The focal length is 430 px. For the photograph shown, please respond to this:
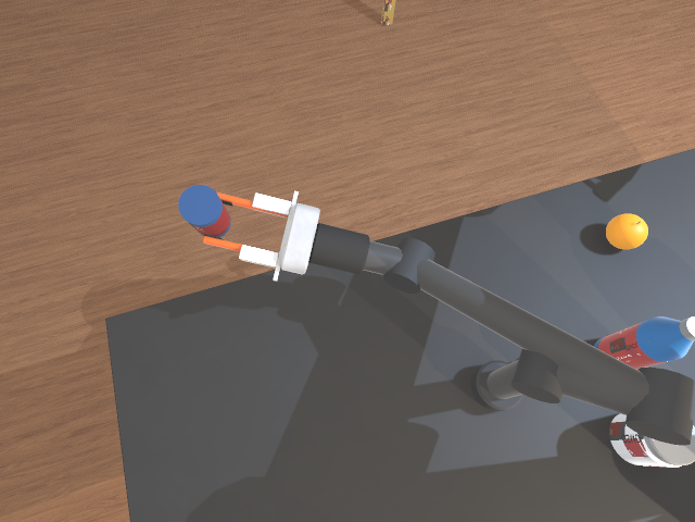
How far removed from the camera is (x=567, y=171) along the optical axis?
78.34 inches

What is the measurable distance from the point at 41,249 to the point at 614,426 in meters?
1.990

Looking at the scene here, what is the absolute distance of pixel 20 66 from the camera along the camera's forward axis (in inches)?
83.41

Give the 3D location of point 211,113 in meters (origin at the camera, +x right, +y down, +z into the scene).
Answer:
(-0.643, -0.694, 2.047)

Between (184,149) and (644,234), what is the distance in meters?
1.794

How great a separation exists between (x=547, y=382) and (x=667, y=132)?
7.147 ft

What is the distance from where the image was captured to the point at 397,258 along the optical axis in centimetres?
63.4

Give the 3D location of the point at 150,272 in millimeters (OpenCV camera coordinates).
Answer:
(-785, 46, 1727)

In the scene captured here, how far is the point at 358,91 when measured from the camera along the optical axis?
213.1cm

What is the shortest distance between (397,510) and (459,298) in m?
0.331

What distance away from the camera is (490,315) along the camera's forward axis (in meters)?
0.569

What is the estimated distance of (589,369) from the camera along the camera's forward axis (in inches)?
19.92

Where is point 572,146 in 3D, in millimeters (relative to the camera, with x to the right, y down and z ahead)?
(1056, -536, 2046)

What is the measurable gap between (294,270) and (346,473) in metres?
0.321

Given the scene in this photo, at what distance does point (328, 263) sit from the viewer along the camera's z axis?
62.7 centimetres

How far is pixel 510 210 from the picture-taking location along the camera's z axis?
33.53 inches

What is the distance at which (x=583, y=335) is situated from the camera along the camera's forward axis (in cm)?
75.9

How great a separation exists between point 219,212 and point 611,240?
69.7 centimetres
